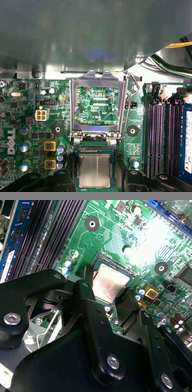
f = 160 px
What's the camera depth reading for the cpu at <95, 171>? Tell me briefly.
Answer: Estimated at 0.150 m.
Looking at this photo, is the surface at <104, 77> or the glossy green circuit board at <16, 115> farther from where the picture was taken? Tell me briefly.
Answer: The glossy green circuit board at <16, 115> is deeper.
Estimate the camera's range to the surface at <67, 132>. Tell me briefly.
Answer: Maybe 0.156 m.
